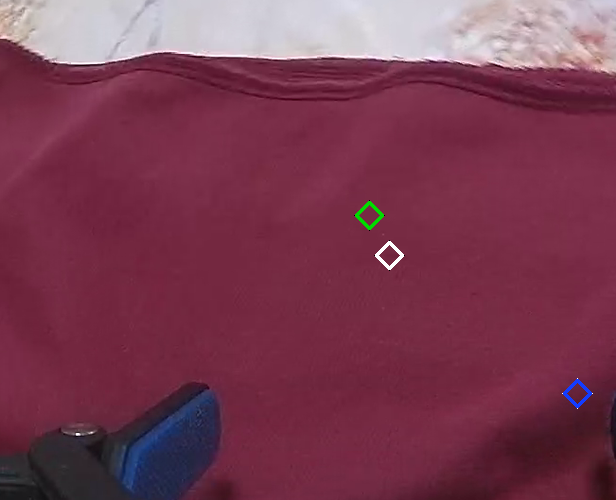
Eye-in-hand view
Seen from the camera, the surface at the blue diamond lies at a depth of 17.8 centimetres.
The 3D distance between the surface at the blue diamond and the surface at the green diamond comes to 10.2 centimetres.
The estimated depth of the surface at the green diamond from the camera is 25.1 centimetres.
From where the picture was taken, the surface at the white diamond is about 23.6 centimetres away.
